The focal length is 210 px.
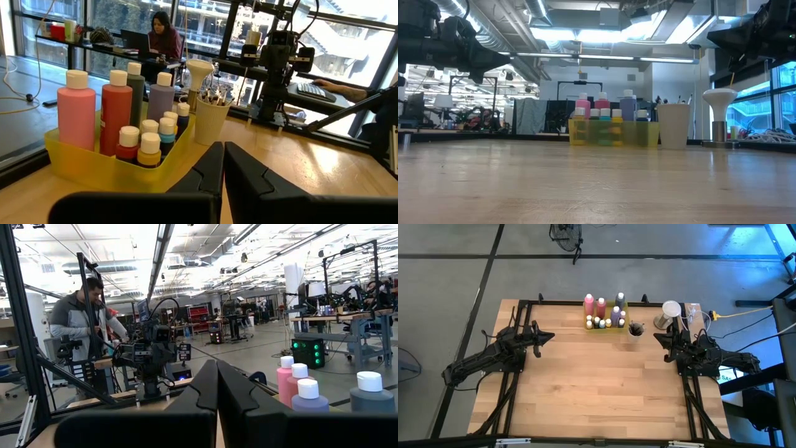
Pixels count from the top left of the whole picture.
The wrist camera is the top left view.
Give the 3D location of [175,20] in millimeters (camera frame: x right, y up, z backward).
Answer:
(-379, 1443, -3367)

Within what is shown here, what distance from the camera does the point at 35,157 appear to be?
0.339 metres

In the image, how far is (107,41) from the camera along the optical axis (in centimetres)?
250.4

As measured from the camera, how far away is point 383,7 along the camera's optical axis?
273.1cm

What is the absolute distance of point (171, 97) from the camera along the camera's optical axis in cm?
42.7

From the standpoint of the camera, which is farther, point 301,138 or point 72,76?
point 301,138

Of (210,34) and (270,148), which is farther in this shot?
(210,34)

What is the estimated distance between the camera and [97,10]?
358.1cm

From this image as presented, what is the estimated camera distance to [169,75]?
0.417m

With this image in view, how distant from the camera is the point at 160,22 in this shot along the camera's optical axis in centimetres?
225.0

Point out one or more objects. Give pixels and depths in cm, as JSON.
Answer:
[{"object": "paintbrushes", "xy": [213, 95], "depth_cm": 49.2}]

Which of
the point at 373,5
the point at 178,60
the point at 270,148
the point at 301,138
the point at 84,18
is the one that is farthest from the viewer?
the point at 84,18

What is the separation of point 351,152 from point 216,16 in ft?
10.137

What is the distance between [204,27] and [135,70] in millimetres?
3184

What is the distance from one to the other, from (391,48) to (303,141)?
10.604 feet

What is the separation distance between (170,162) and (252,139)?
1.084 feet

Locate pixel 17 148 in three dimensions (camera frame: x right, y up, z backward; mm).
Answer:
(-1442, -287, -1689)

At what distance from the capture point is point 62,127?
1.001 feet
